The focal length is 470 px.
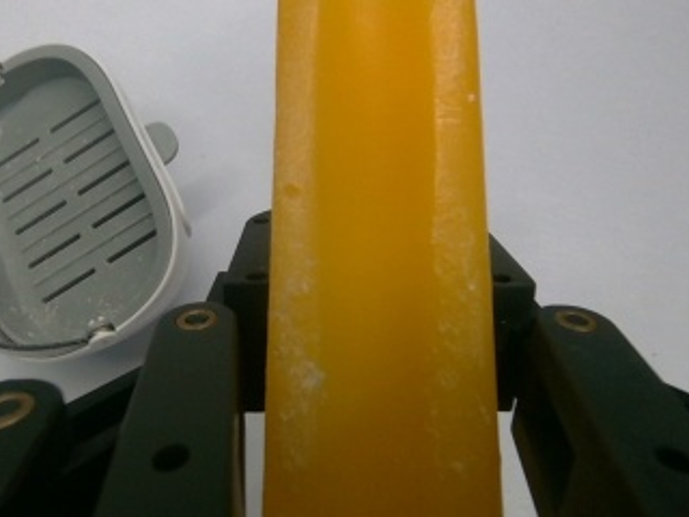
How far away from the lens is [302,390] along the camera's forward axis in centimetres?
6.9

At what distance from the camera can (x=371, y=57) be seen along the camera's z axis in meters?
0.076

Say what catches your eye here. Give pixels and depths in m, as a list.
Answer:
- grey slotted soap dish [35, 205]: 0.190 m

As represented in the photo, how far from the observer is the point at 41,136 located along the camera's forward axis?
0.640 feet

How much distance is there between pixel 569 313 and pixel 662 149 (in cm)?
25.0

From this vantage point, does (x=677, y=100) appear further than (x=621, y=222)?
Yes

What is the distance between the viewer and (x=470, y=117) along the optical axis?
77mm

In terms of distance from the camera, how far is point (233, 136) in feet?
0.795

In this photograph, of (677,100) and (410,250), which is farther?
(677,100)

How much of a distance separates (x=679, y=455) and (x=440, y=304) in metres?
0.033

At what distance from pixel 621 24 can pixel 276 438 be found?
1.086 ft

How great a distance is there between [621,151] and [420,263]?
0.251 m

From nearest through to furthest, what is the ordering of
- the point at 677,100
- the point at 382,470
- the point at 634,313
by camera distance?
the point at 382,470 < the point at 634,313 < the point at 677,100

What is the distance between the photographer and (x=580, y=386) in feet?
0.207

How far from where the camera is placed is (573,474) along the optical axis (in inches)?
2.44

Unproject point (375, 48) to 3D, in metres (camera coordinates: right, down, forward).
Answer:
(0.005, -0.034, 0.076)

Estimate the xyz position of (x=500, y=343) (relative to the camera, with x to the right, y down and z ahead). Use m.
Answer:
(0.028, 0.015, 0.084)

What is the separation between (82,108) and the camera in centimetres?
19.5
